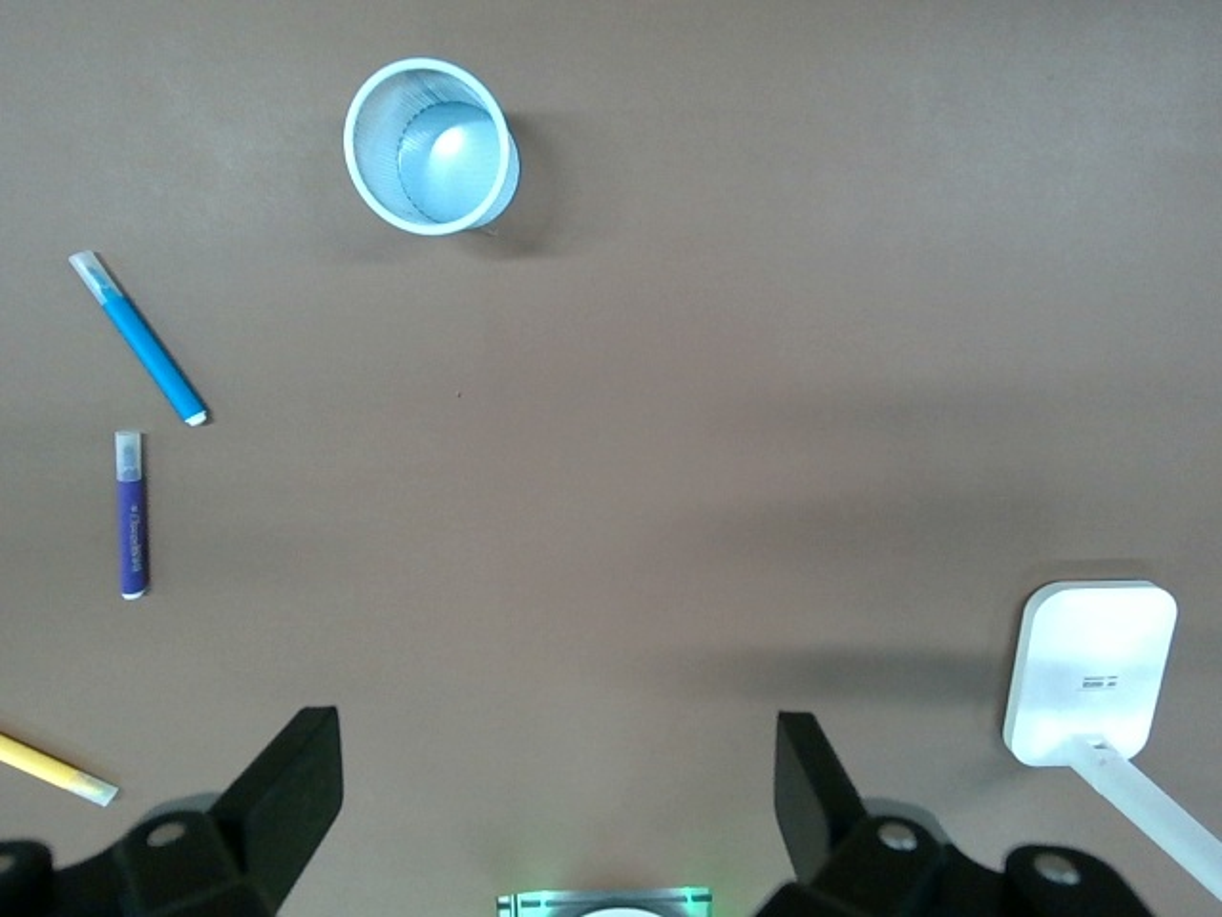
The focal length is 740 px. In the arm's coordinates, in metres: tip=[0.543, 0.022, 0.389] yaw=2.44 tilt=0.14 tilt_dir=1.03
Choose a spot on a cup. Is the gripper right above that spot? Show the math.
Cup: pixel (430, 151)
Going straight down, the gripper lands at: (583, 408)
Gap right in the picture ≈ -0.098 m
Gap up in the picture ≈ 0.176 m
Picture right, in the arm's axes = (cos(yaw), sin(yaw)) = (cos(2.44), sin(2.44)) = (-0.764, 0.645)
Picture up, in the arm's axes = (-sin(yaw), cos(yaw)) = (-0.645, -0.764)
Move = gap right × picture right + gap up × picture up = -0.098 × (-0.764, 0.645) + 0.176 × (-0.645, -0.764) = (-0.039, -0.198) m
Goal = tip + move = (0.543, 0.022) + (-0.039, -0.198) = (0.504, -0.176) m
Length of the move = √((-0.039)² + (-0.198)²) = 0.202 m
Lined up (within 0.02 m)? 0.202 ≥ 0.02, so no
